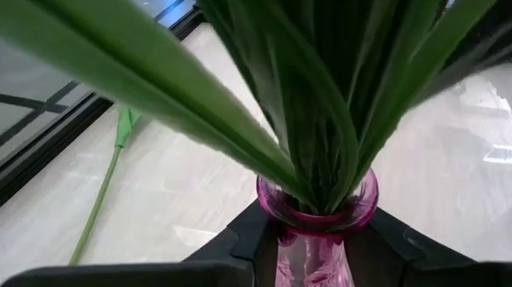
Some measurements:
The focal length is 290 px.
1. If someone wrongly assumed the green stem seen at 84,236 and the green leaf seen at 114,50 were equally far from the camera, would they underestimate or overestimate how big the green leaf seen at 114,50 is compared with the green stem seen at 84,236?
overestimate
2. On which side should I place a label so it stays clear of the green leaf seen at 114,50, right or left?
right
